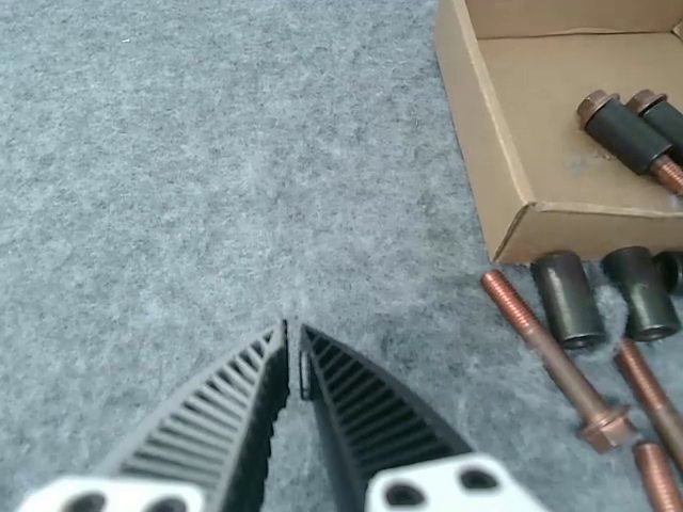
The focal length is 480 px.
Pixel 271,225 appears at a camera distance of 0.20 metres.
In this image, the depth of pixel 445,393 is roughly 0.17 metres.
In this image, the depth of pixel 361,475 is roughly 0.08 metres.
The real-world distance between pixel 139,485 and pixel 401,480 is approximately 0.04 metres.
